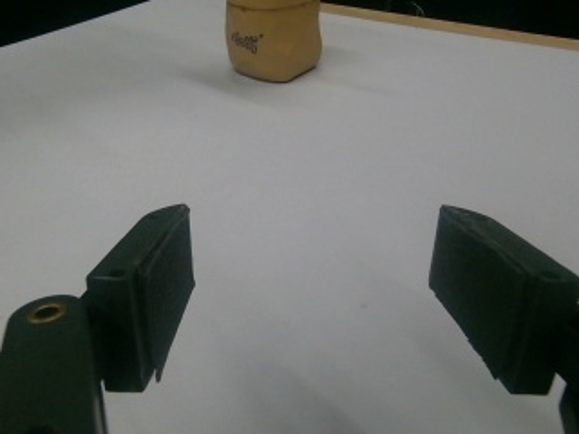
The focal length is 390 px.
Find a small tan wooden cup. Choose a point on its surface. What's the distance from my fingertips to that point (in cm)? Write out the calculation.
Where the fingertips would meet: pixel (308, 247), depth ≈ 11.2 cm
Small tan wooden cup: pixel (272, 26), depth ≈ 30.0 cm
Forward = object depth − fingertip depth = 30.0 − 11.2 = 18.8 cm
Right of the fingertips ≈ -1.3 cm
Down from the fingertips ≈ -15.5 cm
Distance = √(forward² + right² + down²) = √(18.8² + (-1.3)² + (-15.5)²) = 24.4 cm
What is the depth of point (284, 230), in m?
0.200
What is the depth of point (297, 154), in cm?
24.9
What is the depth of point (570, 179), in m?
0.205
